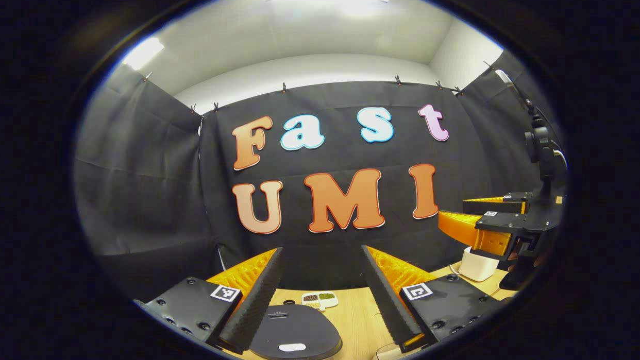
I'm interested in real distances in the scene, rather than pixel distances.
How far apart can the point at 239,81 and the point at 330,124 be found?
1081mm

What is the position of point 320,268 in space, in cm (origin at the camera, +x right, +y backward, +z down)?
(0.2, -71.9, 50.6)

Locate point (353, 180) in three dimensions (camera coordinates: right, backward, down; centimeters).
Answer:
(15.3, -74.8, 0.3)

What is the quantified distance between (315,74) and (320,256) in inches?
57.84

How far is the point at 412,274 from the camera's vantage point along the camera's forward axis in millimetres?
83

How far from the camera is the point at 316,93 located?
0.885m

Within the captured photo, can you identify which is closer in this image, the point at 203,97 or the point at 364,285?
the point at 364,285

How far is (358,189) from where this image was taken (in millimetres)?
735

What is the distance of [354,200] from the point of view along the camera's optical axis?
2.401 ft

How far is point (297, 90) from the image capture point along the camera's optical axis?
91.4cm

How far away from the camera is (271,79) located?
110.6cm

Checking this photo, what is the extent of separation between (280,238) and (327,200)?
0.339 metres

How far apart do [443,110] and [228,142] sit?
1354mm

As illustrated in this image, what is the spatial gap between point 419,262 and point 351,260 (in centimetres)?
33.4

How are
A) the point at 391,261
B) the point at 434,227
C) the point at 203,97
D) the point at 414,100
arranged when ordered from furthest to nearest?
the point at 203,97
the point at 414,100
the point at 434,227
the point at 391,261

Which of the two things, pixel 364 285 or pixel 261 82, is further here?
pixel 261 82

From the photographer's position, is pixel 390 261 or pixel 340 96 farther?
pixel 340 96

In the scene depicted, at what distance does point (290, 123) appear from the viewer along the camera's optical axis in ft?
2.845

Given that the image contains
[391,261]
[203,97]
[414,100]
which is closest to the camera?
[391,261]

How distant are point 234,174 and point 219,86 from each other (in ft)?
3.541

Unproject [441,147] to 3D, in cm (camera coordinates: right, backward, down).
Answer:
(60.7, -64.7, -18.3)

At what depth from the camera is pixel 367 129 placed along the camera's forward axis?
777 mm

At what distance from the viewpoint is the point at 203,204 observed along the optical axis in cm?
85.3
